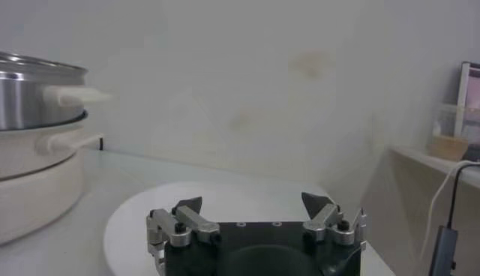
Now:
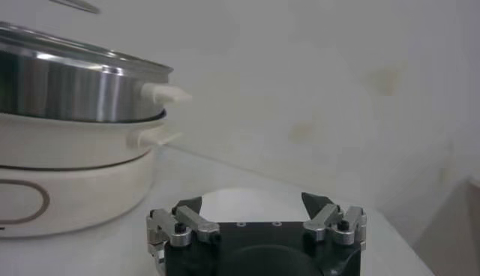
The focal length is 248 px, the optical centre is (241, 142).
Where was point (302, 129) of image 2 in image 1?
[241, 118]
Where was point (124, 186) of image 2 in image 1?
[45, 193]
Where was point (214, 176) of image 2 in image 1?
[158, 174]
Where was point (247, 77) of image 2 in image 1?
[181, 73]
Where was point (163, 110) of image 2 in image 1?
[83, 112]
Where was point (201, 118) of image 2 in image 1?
[141, 118]
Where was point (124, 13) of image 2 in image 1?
[41, 14]
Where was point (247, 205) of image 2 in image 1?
[188, 197]
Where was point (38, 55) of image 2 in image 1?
out of view
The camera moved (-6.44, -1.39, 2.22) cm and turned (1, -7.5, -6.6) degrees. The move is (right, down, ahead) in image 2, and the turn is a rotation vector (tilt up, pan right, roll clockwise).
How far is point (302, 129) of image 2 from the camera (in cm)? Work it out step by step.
Same point in image 1: (241, 118)
Lens distortion: small
Corrected for the turn = (241, 118) rotated by (-1, 7.5, 6.6) degrees = (276, 124)
Shift in x = 276 - 302 = -26 px
Pixels from centre = 276 - 241 = 35 px
Depth = (focal length · move right - pixels from centre · move ahead) / shift = (248 · (-6.44) - 35 · 2.22) / (-26) = (-1597.12 - 77.7) / (-26) = -1674.82 / (-26) = 64.4 cm
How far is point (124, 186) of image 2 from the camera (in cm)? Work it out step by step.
Same point in image 1: (45, 193)
Lens distortion: small
Corrected for the turn = (45, 193) rotated by (-1, 7.5, 6.6) degrees = (88, 174)
Shift in x = 88 - 124 = -36 px
Pixels from centre = 88 - 241 = -153 px
Depth = (focal length · move right - pixels from centre · move ahead) / shift = (248 · (-6.44) - (-153) · 2.22) / (-36) = (-1597.12 - (-339.66)) / (-36) = -1257.46 / (-36) = 34.9 cm
